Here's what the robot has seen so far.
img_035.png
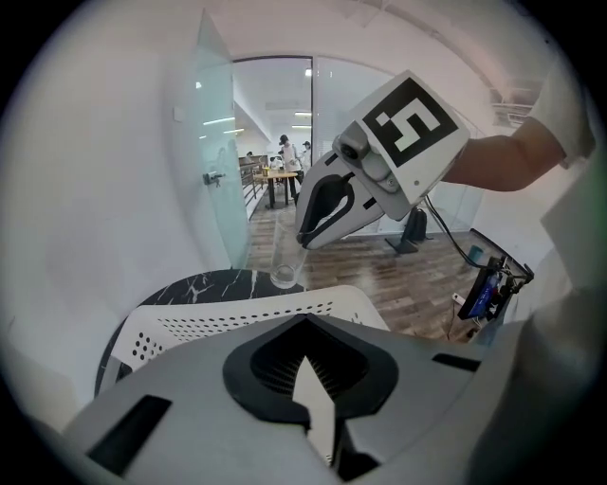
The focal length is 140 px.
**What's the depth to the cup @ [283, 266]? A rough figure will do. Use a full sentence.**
From where the picture was taken, the cup @ [283, 266] is about 207 millimetres away.

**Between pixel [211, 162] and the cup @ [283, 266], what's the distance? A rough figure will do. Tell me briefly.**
Straight-line distance, pixel [211, 162] to the cup @ [283, 266]: 1141 millimetres.

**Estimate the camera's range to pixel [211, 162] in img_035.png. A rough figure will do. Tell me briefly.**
The depth of pixel [211, 162] in img_035.png is 878 millimetres.

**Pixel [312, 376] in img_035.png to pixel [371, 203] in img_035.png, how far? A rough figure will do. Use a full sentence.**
A straight line from pixel [312, 376] in img_035.png to pixel [371, 203] in img_035.png would be 342 millimetres long.

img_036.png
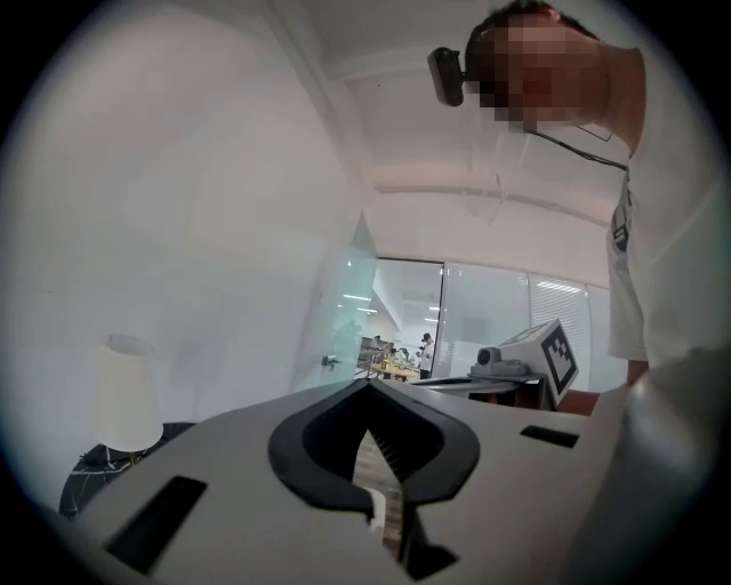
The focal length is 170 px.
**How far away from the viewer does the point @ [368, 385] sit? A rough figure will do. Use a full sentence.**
The estimated depth of the point @ [368, 385] from the camera is 98 millimetres.

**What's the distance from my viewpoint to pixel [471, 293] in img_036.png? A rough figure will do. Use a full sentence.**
Seen from the camera, pixel [471, 293] in img_036.png lies at a depth of 1789 millimetres.

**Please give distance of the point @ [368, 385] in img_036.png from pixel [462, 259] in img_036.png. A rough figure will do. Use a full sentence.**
The point @ [368, 385] in img_036.png and pixel [462, 259] in img_036.png sit about 2159 millimetres from each other.

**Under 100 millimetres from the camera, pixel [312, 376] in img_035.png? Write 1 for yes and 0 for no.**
0

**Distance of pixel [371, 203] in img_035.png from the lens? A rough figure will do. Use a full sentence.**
The estimated depth of pixel [371, 203] in img_035.png from the camera is 127 millimetres.

